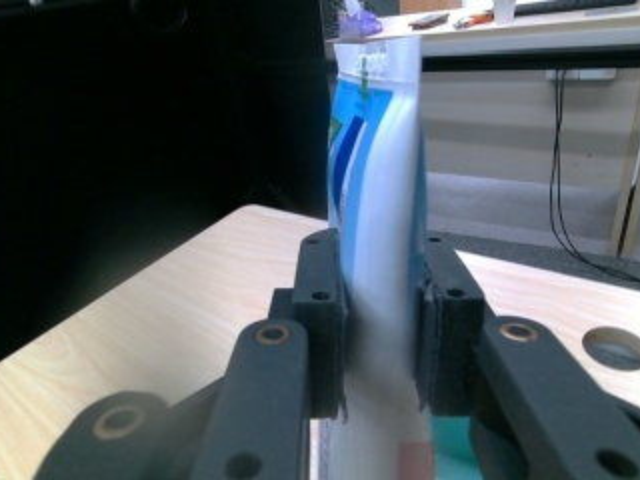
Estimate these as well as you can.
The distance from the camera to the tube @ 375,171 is 80 mm.
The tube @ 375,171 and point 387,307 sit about 26 mm from each other.
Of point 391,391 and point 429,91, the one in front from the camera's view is point 391,391.
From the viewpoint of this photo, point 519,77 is 1361 mm away.
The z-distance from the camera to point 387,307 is 83 mm.
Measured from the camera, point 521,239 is 1677 mm away.
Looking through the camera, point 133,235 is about 1441 mm away.
